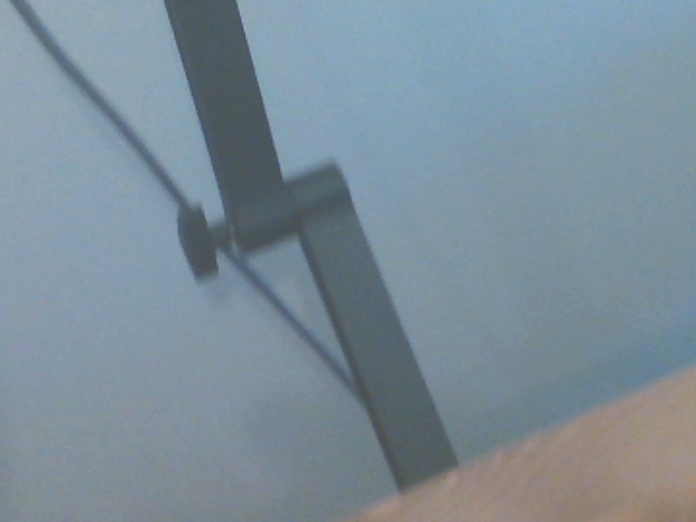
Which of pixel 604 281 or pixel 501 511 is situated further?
pixel 604 281

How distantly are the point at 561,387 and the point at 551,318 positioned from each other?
7.0cm

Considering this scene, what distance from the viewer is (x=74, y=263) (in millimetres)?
699

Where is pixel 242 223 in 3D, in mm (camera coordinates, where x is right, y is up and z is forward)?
(-47, 17, 527)

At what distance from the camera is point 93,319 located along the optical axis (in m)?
0.722

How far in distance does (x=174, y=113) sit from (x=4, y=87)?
9.2 centimetres

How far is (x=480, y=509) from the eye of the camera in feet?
1.541

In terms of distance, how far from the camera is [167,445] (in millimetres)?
785

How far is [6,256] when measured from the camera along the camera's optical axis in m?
0.680

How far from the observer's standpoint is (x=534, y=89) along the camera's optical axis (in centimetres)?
75.9

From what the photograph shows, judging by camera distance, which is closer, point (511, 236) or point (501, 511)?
point (501, 511)

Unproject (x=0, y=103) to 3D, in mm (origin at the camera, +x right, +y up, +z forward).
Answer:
(-186, 85, 635)

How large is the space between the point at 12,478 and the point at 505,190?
0.371 metres

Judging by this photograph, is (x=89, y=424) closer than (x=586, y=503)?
No

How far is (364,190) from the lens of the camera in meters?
0.742

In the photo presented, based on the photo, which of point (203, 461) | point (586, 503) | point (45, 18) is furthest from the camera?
point (203, 461)

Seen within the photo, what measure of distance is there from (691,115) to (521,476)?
0.424 m

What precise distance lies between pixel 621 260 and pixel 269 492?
1.010 ft

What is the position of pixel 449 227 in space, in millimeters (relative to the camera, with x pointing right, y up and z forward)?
(69, 23, 787)

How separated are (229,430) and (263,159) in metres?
0.322

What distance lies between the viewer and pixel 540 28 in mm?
736

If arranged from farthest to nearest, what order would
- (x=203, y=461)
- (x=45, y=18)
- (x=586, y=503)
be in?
(x=203, y=461) > (x=45, y=18) > (x=586, y=503)

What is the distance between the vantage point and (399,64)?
0.711m
